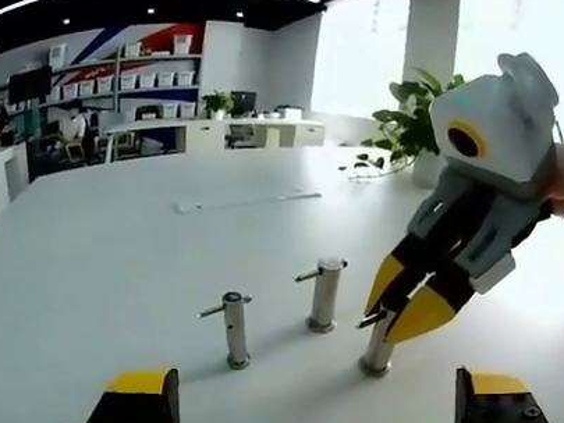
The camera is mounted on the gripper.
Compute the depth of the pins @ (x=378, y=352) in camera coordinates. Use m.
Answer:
0.187
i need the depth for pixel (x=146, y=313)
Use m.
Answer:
0.244
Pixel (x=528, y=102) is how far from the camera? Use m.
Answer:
0.107
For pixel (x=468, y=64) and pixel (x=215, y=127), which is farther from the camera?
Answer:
pixel (x=215, y=127)
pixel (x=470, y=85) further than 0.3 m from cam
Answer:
No
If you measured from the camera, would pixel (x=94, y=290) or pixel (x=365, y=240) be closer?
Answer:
pixel (x=94, y=290)
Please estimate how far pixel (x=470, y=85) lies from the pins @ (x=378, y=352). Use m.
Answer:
0.190
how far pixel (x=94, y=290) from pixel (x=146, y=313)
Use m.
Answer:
0.084
